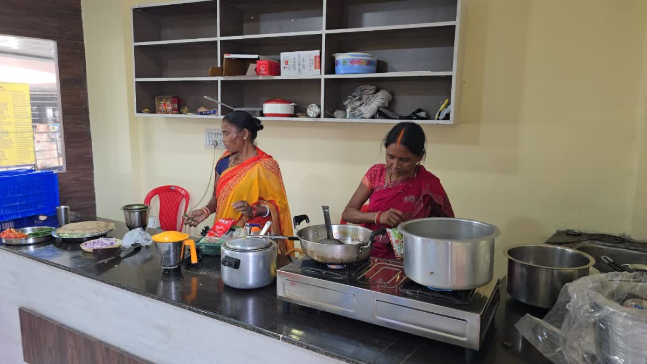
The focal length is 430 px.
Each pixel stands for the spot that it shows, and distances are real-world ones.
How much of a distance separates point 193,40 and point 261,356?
89.2 inches

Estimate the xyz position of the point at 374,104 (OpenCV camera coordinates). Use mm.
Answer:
(292, -444, 2455)

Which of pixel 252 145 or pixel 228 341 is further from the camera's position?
pixel 252 145

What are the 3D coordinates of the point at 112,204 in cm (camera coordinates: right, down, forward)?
(-173, 18, 352)

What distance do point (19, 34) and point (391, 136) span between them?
106 inches

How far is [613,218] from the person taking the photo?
219cm

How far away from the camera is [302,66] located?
8.45ft

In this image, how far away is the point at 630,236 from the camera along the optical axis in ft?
6.92

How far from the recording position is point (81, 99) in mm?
3279

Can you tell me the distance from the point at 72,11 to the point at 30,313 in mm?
2305

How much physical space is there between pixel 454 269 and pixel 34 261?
1733mm

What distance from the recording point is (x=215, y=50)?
3102 millimetres

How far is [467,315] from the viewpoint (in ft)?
3.24

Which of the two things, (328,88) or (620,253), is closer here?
(620,253)

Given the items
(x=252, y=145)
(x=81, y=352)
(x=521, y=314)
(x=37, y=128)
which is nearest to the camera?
(x=521, y=314)

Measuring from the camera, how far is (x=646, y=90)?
6.64 ft

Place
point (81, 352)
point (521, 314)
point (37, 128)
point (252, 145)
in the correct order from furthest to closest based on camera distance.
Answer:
point (37, 128) > point (252, 145) > point (81, 352) > point (521, 314)

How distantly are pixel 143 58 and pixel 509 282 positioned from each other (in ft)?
9.47

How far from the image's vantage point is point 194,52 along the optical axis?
3.18 meters

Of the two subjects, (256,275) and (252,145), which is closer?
(256,275)

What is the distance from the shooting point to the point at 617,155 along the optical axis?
2143 mm

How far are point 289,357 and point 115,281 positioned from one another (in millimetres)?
749

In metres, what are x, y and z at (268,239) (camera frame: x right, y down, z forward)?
(-0.20, 0.20, 1.52)
